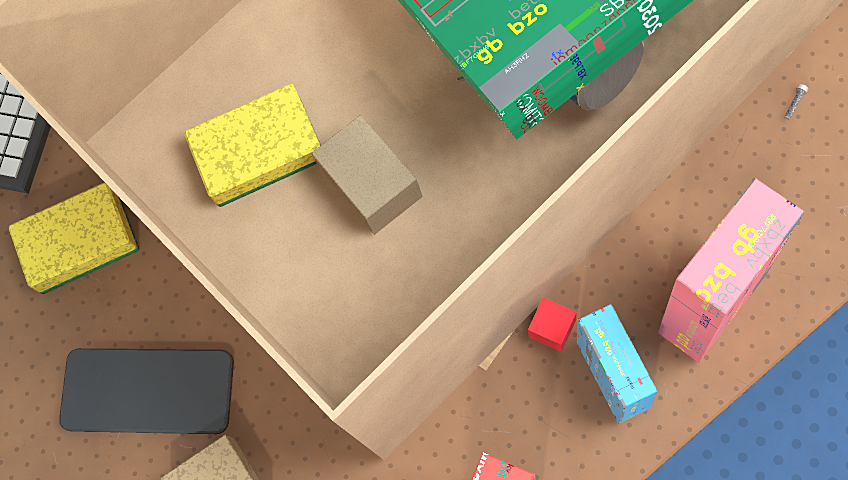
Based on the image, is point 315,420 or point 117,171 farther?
point 117,171

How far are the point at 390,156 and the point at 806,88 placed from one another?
1.162ft

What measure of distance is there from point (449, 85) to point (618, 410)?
0.326 meters

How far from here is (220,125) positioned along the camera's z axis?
102.0 centimetres

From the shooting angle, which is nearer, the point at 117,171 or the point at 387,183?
the point at 387,183

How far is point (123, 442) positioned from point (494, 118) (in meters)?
0.416

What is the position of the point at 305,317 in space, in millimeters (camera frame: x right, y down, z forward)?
(-99, 65, 992)

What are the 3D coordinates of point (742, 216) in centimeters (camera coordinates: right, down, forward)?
(21.6, -1.6, 80.3)

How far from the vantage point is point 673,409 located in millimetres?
938

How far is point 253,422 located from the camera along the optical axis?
3.198 feet

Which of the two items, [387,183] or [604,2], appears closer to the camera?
[604,2]

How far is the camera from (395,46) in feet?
3.464

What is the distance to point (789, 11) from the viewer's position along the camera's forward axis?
2.923 ft

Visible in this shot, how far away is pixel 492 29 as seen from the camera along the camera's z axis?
0.890 metres

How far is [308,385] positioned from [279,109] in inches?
13.33

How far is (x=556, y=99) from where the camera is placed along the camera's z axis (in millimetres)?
881

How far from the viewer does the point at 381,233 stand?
1.006m
